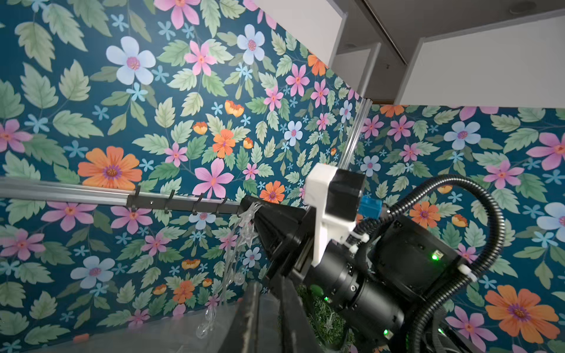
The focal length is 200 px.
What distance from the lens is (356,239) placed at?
19.1 centimetres

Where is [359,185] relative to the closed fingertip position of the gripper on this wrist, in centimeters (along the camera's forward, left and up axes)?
(6.4, -7.0, 4.5)

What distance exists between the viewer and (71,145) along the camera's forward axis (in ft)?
1.41

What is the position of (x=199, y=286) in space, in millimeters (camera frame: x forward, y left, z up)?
(721, 267, -371)

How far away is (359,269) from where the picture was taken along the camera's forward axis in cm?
20.9

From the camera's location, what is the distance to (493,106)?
597 mm

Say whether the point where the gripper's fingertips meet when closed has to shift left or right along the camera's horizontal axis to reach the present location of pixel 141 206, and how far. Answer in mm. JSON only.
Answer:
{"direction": "left", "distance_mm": 336}

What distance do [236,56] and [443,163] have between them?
75.0 cm

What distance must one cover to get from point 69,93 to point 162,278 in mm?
524

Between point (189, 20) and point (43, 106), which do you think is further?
point (189, 20)

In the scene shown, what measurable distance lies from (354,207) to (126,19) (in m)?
0.56

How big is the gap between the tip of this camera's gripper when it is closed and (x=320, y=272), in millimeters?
130

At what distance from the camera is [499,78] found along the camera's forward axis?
2.072 ft

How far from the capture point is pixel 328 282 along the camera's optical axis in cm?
20.7

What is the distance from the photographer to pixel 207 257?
2.319 feet

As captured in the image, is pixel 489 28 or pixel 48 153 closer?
pixel 48 153

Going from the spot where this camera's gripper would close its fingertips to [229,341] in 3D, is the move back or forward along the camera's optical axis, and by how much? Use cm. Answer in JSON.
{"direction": "back", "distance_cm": 3.4}

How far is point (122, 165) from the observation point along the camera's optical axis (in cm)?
49.3

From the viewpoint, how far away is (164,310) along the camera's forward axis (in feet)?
2.20

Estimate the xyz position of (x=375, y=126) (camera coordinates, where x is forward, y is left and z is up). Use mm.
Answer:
(880, -458, 216)

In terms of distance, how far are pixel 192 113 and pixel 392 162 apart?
76.3 centimetres

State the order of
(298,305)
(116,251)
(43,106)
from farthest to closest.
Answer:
(116,251) → (43,106) → (298,305)

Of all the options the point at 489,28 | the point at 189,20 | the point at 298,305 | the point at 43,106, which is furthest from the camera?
the point at 489,28

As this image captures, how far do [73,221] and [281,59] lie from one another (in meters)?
0.70

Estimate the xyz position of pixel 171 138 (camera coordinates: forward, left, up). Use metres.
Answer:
(0.532, 0.272, 0.099)

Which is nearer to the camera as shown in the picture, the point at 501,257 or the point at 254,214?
the point at 254,214

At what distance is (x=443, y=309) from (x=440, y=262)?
0.199ft
